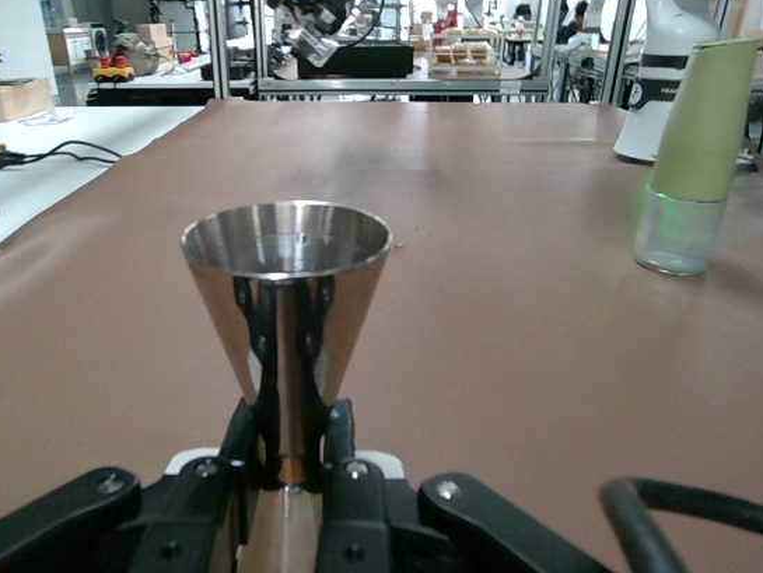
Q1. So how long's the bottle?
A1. 23.6 centimeters or so.

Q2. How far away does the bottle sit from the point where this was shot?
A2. Looks like 52.5 centimeters.

